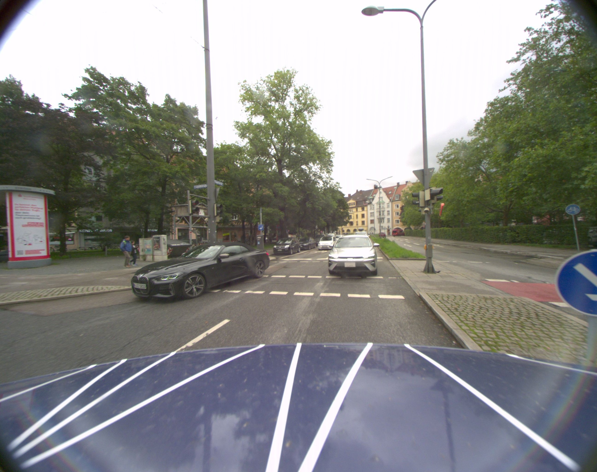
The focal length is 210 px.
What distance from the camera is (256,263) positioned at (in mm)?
7801

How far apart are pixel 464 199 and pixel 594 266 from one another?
20944mm

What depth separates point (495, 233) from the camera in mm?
22077

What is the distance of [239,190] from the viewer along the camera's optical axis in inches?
1103

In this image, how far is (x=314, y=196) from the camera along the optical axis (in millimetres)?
27360

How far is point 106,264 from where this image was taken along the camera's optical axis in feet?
43.2

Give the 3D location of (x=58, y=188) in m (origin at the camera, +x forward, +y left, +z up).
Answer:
(15.53, 17.84, 3.70)

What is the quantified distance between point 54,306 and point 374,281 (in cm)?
928

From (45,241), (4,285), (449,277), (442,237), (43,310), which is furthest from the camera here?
(442,237)

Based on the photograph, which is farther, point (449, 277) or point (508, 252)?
point (508, 252)

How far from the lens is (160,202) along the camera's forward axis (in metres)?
18.1

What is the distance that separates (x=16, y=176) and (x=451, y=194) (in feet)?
126

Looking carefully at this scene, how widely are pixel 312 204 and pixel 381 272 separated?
2249cm

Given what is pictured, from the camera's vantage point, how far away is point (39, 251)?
11.4 meters

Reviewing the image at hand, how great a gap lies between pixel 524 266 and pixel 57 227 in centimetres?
3411

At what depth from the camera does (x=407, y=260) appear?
1128 cm

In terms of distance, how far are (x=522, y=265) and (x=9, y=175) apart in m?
28.4

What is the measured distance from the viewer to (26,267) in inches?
432

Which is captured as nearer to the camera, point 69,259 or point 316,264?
point 316,264

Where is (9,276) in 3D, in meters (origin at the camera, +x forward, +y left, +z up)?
(9.70, 13.43, -1.77)

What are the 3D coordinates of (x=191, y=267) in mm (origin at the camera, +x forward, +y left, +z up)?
(5736, 2960, -793)

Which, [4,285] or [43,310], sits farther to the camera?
[4,285]

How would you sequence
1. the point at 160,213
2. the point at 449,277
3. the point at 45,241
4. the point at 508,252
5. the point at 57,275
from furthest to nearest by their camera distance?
the point at 160,213, the point at 508,252, the point at 45,241, the point at 57,275, the point at 449,277
